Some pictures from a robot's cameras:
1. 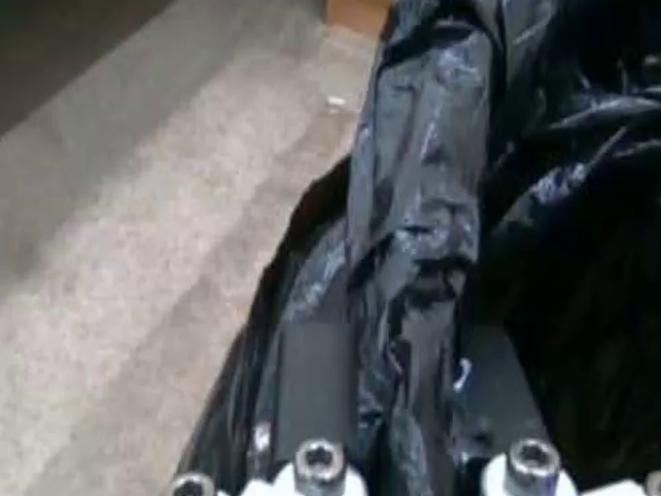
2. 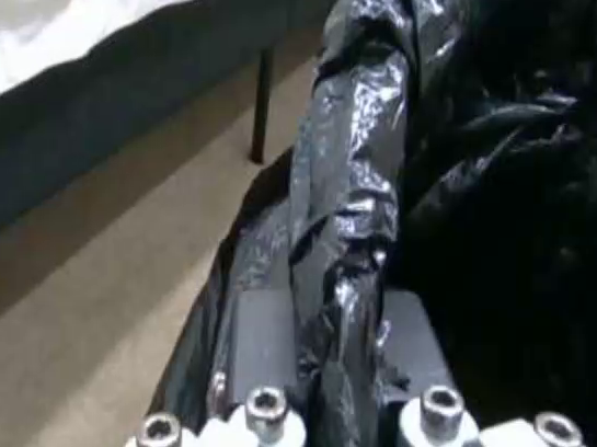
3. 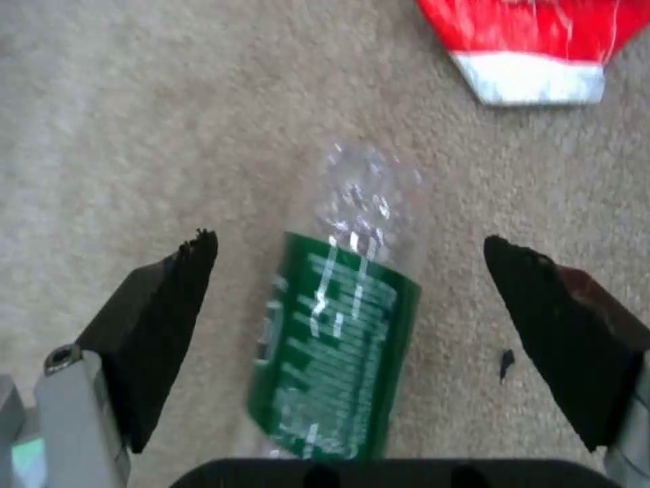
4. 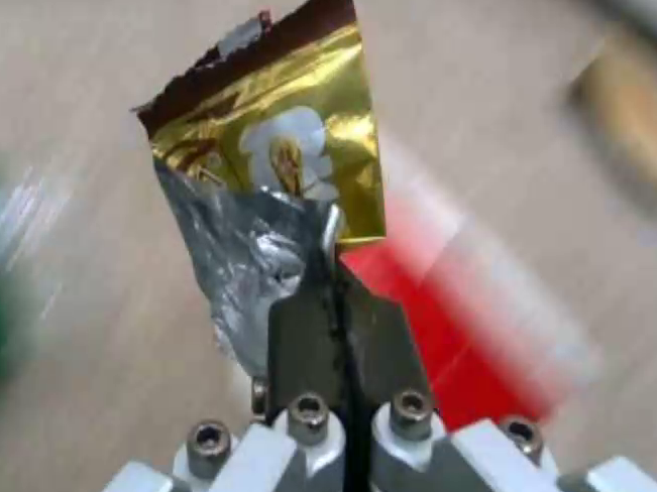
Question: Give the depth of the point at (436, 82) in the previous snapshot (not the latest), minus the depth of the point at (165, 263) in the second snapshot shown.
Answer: -23.6 inches.

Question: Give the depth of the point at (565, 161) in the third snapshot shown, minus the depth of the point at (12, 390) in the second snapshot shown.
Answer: -15.8 inches.

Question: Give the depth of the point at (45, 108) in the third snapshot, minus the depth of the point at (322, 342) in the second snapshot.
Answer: 4.0 inches.

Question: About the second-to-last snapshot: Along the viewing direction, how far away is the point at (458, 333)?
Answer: 7.1 inches.

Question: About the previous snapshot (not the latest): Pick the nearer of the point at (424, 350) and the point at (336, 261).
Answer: The point at (336, 261).

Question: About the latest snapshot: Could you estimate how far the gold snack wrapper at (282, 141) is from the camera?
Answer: 5.1 inches.

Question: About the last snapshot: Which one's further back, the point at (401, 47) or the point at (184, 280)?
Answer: The point at (401, 47).

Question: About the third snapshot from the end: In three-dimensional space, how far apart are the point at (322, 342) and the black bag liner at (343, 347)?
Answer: 0.2 inches.

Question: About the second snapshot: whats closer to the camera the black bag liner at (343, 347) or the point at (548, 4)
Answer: The black bag liner at (343, 347).

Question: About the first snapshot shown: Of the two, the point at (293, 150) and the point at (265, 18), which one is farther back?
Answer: The point at (265, 18).

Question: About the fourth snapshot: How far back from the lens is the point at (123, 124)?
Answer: 11.5 inches.

